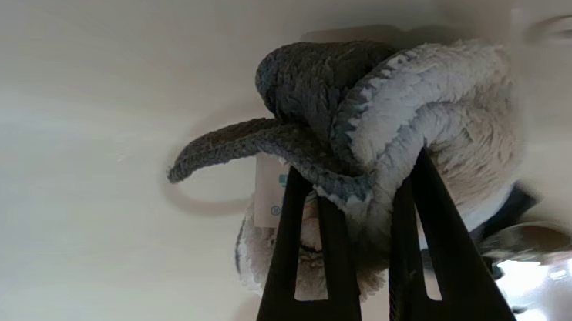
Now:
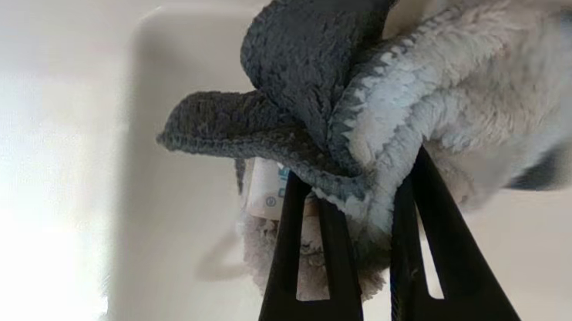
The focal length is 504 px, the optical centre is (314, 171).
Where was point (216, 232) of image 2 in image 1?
out of view
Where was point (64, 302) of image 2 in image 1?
out of view
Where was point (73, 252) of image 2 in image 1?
out of view
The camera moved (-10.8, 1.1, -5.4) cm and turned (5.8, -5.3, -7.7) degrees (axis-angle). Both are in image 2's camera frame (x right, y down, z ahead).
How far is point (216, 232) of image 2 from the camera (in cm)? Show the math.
Match in image 1: out of view, so can't triangulate
Depth by eye ≈ 26.5 cm
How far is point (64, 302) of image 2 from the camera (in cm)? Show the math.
Match in image 1: out of view, so can't triangulate
Depth by eye ≈ 27.2 cm
